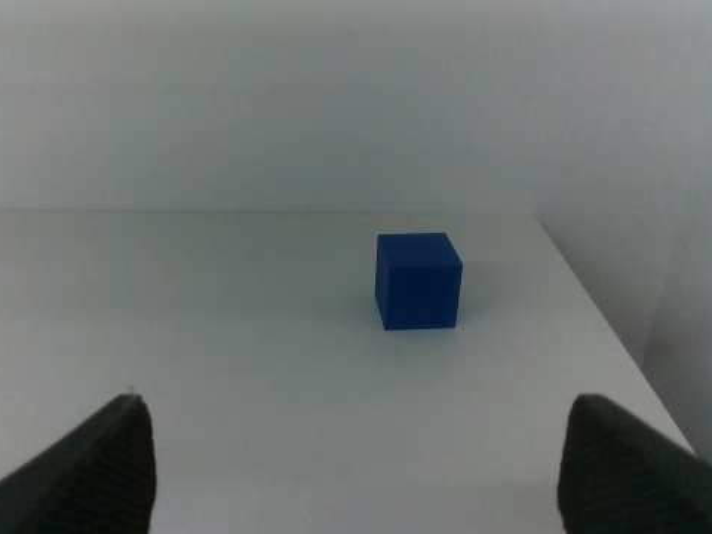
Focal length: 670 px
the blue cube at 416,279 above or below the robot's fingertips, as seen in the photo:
above
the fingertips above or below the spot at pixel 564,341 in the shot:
below
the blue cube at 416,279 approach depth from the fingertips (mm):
320
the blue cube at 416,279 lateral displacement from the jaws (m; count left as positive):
-0.05
